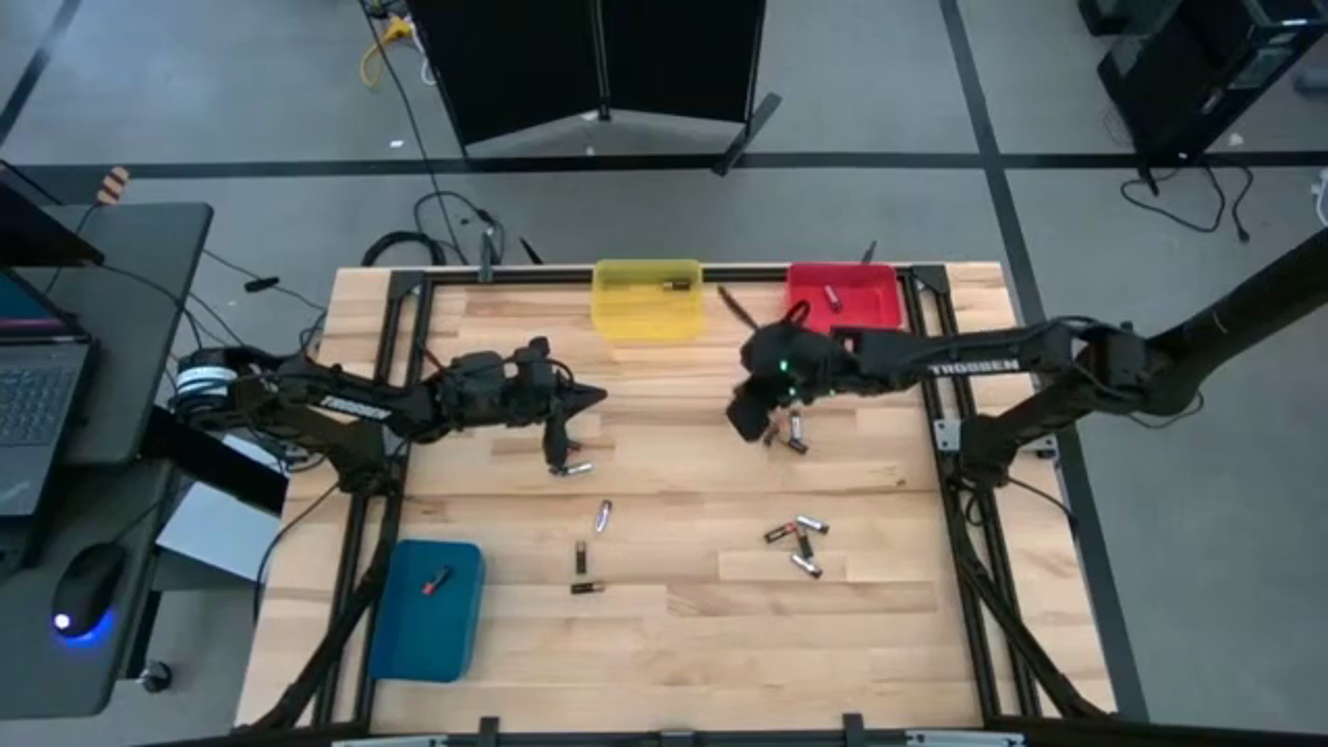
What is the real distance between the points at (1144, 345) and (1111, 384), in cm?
5.9
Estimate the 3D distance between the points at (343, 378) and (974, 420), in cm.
81.8
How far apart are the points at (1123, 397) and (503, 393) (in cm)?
72.3
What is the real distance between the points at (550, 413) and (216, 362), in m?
0.390
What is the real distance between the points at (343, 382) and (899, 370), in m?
0.638
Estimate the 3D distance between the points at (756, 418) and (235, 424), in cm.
60.5
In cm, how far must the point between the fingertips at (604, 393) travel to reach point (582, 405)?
4.0
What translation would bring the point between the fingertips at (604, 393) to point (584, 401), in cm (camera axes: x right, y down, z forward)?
-2.7, 1.1, -2.7
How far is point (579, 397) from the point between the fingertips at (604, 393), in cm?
4.3
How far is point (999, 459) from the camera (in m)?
0.896
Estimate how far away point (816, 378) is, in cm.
83.6
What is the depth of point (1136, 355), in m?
0.680
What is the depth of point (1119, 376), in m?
0.675
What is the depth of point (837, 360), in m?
0.790
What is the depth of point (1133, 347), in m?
0.684
